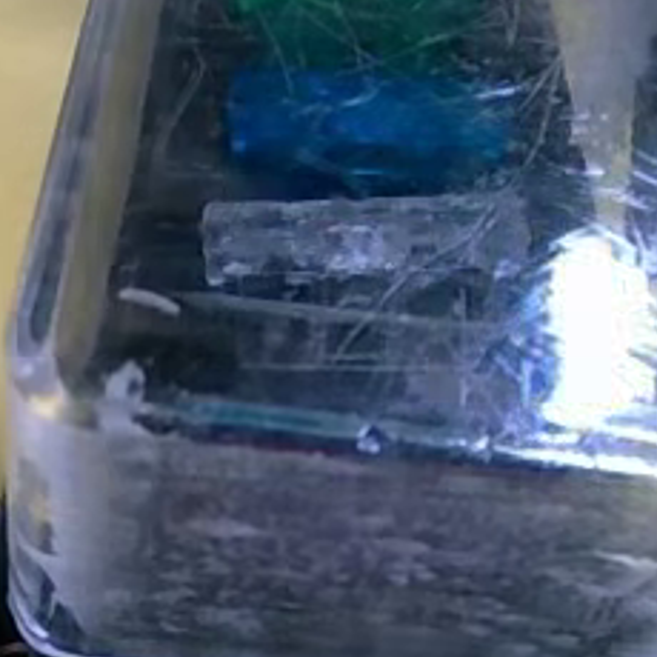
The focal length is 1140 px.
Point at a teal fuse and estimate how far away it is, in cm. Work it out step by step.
Pixel: (344, 132)
Endpoints: (228, 123), (507, 145)
Size in the image = √((507 - 228)² + (145 - 123)²) = 280 px
True size ≈ 1.7 cm
Depth = focal length · true size / size in the image = 1140 · 1.7 / 280 = 6.9 cm
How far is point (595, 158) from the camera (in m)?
0.067
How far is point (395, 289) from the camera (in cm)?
6.0
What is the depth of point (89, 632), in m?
0.062
